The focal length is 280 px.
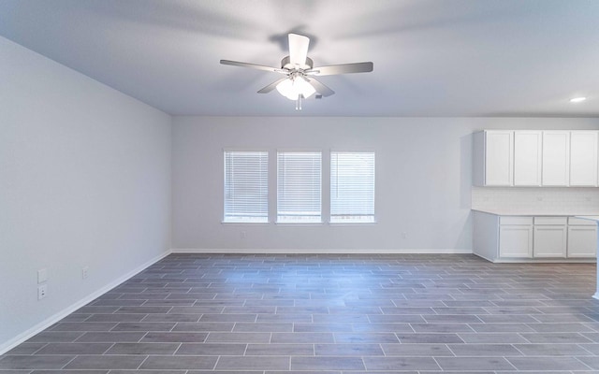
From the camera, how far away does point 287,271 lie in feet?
14.2

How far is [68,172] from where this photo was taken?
2.99m

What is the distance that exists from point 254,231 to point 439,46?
4.11 meters

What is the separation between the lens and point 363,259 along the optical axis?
196 inches

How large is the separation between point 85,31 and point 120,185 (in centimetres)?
216

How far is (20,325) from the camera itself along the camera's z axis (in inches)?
96.9

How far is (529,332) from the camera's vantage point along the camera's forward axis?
2650mm

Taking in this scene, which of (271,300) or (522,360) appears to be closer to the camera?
(522,360)

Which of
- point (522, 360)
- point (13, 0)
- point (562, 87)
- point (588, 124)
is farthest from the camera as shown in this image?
point (588, 124)

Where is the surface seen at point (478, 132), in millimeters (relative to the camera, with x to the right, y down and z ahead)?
(3276, -1001, 5184)

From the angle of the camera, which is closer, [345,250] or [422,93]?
[422,93]

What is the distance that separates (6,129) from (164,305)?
2.20 m

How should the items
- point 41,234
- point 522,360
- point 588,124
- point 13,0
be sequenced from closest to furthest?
point 13,0, point 522,360, point 41,234, point 588,124

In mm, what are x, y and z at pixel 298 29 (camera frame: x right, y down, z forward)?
(-11, -1205, 2166)

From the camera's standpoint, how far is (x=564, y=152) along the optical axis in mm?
4945

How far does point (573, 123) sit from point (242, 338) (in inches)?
264

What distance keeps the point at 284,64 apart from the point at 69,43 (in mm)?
1849

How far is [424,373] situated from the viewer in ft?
6.90

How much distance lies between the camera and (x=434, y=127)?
5316mm

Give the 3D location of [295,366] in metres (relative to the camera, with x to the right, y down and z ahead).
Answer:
(-0.03, 1.38, 2.19)

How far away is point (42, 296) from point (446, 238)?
5.86 meters

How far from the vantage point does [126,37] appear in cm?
233

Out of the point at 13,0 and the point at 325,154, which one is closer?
the point at 13,0
